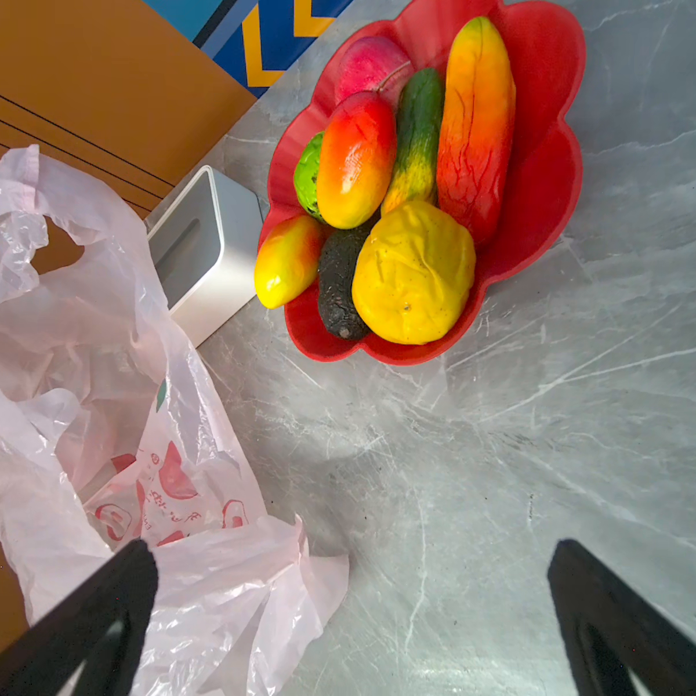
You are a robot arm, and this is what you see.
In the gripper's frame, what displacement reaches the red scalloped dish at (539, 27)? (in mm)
Measured from the fingertips in the gripper frame, the red scalloped dish at (539, 27) lies 106 millimeters to the right, 134 millimeters up and 208 millimeters forward.
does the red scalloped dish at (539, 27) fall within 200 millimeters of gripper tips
No.
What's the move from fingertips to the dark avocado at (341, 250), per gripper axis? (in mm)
The fingertips need to go 8 millimeters to the left, 15 millimeters up and 208 millimeters forward.
